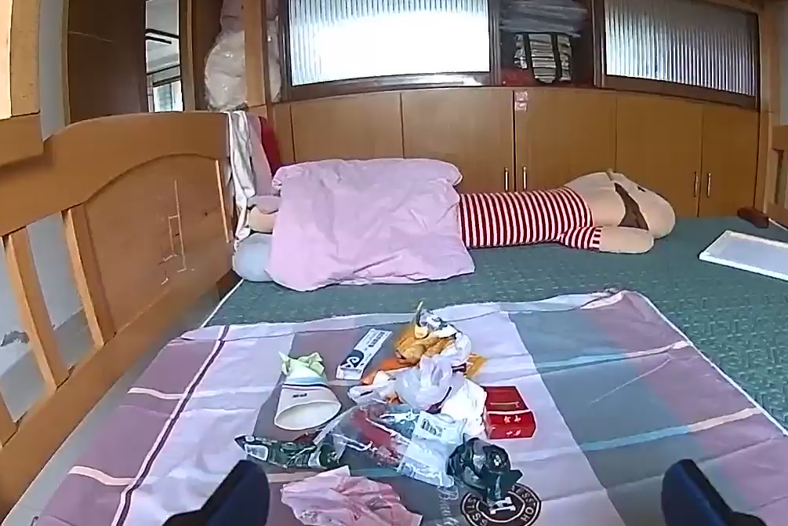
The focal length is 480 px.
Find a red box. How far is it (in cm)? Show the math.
Pixel: (506, 414)
Edges: (484, 413), (532, 413)
Size in pixels = 532 - 484 = 48 px
True size ≈ 5.9 cm
Depth = focal length * true size / size in pixels = 480 * 5.9 / 48 = 59.0 cm
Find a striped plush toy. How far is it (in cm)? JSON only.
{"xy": [611, 213], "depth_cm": 130.3}
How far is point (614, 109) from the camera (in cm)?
153.1
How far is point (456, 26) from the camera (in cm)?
143.9
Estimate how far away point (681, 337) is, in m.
0.780
